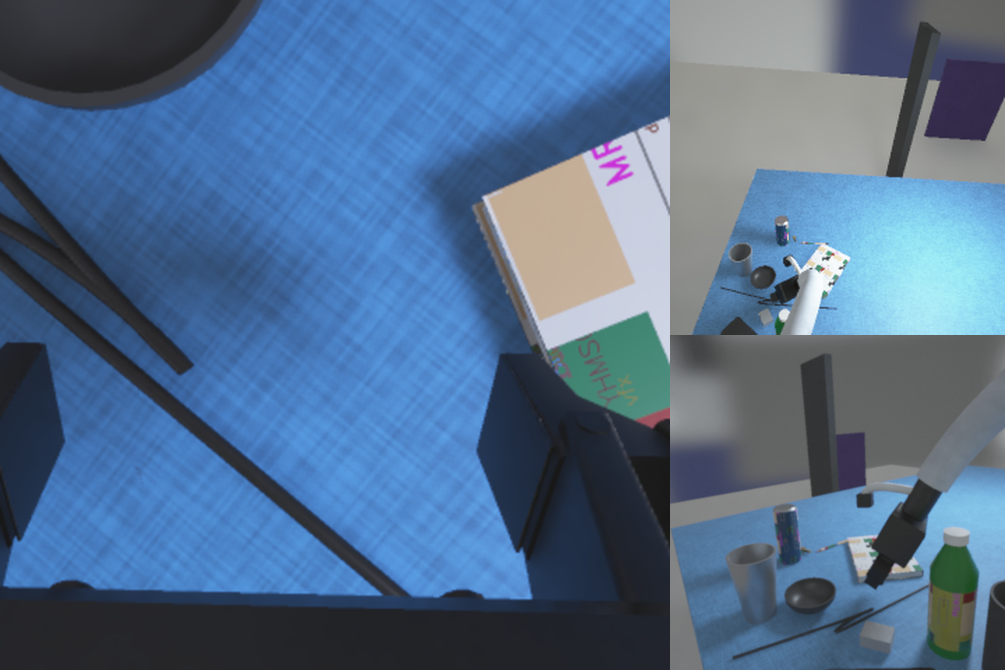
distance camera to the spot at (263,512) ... 16.9 centimetres
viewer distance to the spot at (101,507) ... 17.1 centimetres
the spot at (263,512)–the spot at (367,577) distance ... 3.2 centimetres
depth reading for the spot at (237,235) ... 16.6 centimetres
